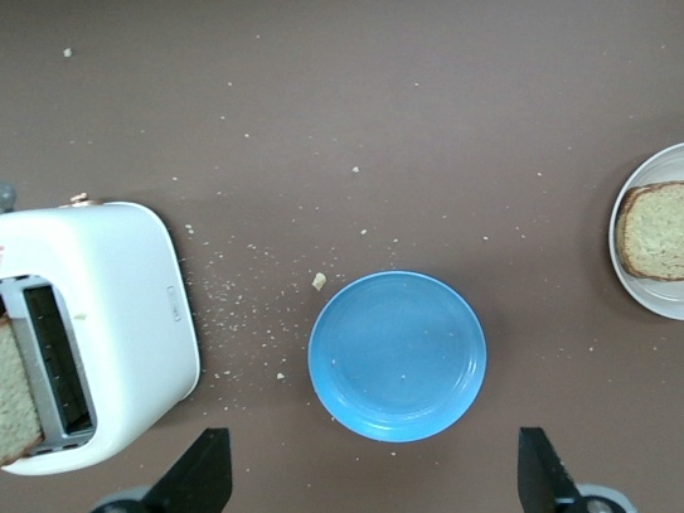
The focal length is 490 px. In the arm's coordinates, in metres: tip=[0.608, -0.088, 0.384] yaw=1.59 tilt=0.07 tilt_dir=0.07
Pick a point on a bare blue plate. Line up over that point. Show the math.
Bare blue plate: pixel (397, 357)
Going straight down, the gripper lands at: (396, 255)
Offset right in the image ≈ -0.002 m
Offset up in the image ≈ -0.117 m
Image right, in the arm's axes = (cos(yaw), sin(yaw)) = (cos(1.59), sin(1.59)) = (-0.019, 1.000)
Image up, in the arm's axes = (-sin(yaw), cos(yaw)) = (-1.000, -0.019)
Move = offset right × image right + offset up × image up = -0.002 × (-0.019, 1.000) + (-0.117) × (-1.000, -0.019) = (0.117, 0.000) m
Goal = tip + move = (0.608, -0.088) + (0.117, 0.000) = (0.725, -0.088) m
Distance to move = √(0.117² + 0.000²) = 0.117 m
Lined up already (within 0.02 m)? 0.117 ≥ 0.02, so no
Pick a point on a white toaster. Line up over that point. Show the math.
White toaster: pixel (101, 311)
Going straight down, the gripper lands at: (396, 255)
Offset right in the image ≈ -0.240 m
Offset up in the image ≈ -0.016 m
Image right, in the arm's axes = (cos(yaw), sin(yaw)) = (cos(1.59), sin(1.59)) = (-0.019, 1.000)
Image up, in the arm's axes = (-sin(yaw), cos(yaw)) = (-1.000, -0.019)
Move = offset right × image right + offset up × image up = -0.240 × (-0.019, 1.000) + (-0.016) × (-1.000, -0.019) = (0.021, -0.240) m
Goal = tip + move = (0.608, -0.088) + (0.021, -0.240) = (0.629, -0.328) m
Distance to move = √(0.021² + (-0.240)²) = 0.241 m
Lined up already (within 0.02 m)? 0.241 ≥ 0.02, so no
